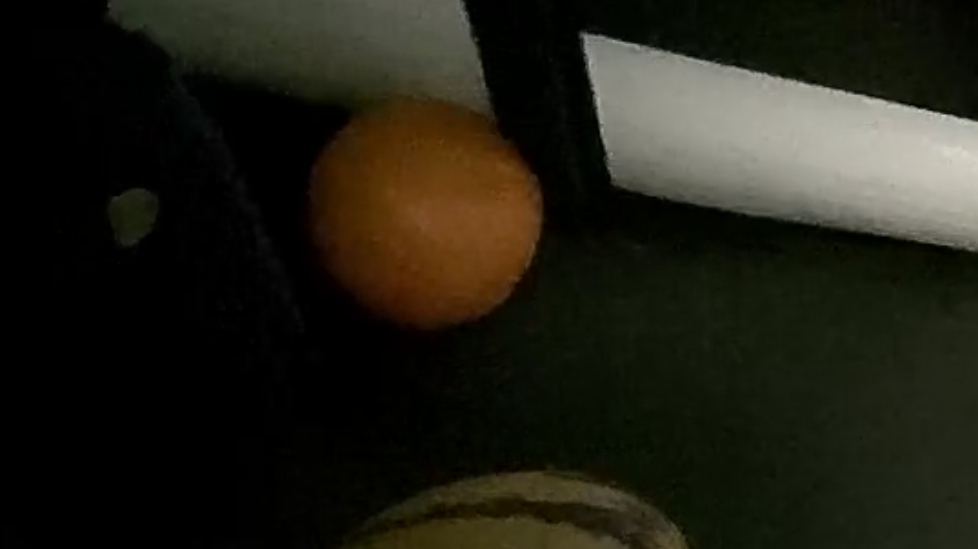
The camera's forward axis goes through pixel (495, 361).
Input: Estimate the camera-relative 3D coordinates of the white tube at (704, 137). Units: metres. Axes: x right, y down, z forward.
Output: (0.034, -0.034, 0.212)
